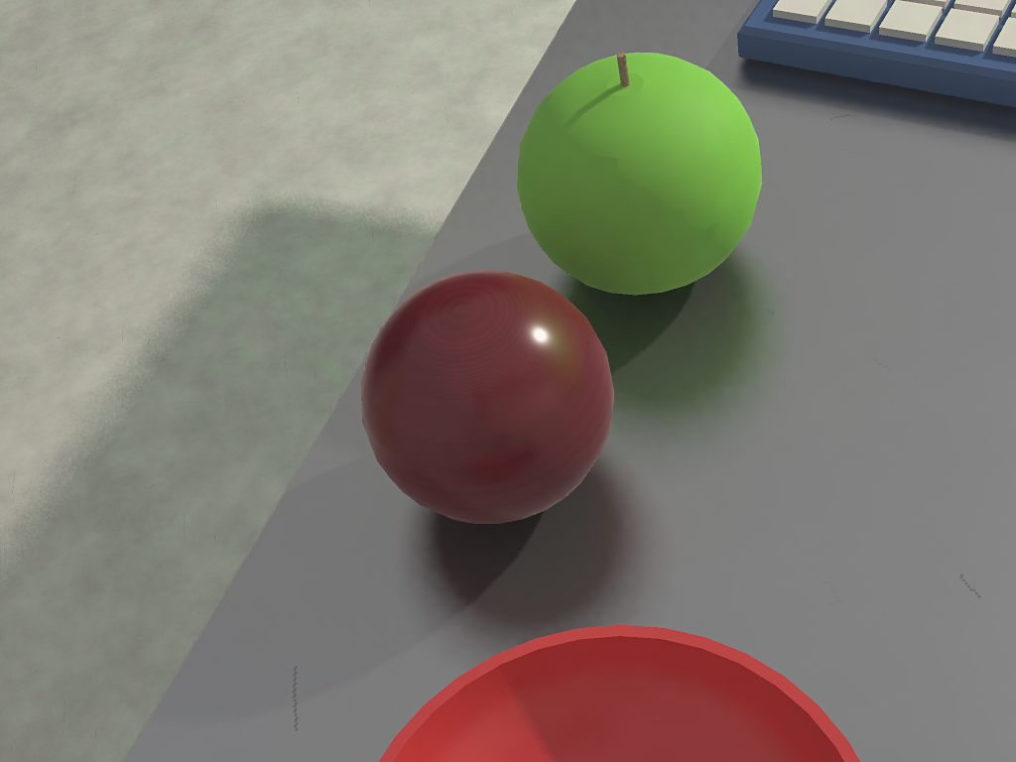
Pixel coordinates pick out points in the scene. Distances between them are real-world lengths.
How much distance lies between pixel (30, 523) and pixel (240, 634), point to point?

Around 101.8 centimetres, point to point.

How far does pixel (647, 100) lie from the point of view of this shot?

Around 39.6 centimetres.

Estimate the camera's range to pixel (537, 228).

Its depth is about 41.7 centimetres.

